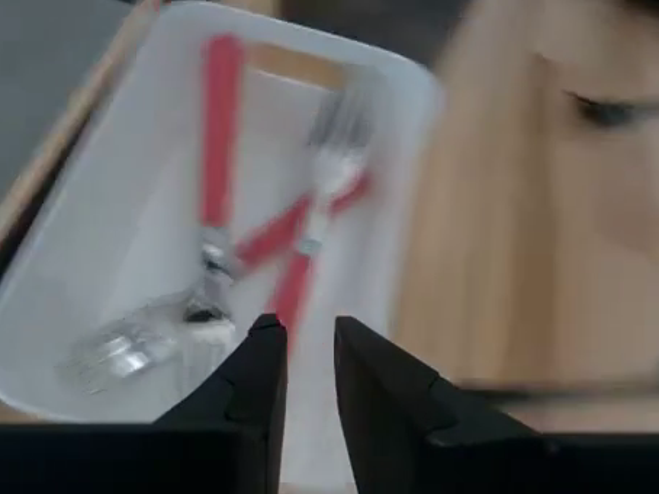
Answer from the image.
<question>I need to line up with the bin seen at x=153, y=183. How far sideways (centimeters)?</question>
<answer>left by 8.0 centimeters</answer>
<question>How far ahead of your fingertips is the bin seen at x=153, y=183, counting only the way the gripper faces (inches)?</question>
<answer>6.3 inches</answer>
